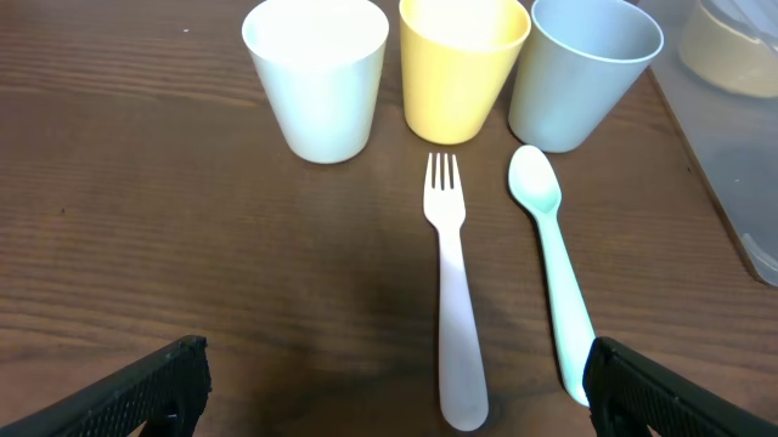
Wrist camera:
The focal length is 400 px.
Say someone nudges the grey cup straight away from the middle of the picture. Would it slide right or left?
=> Right.
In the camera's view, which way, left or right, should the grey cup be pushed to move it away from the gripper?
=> Right.
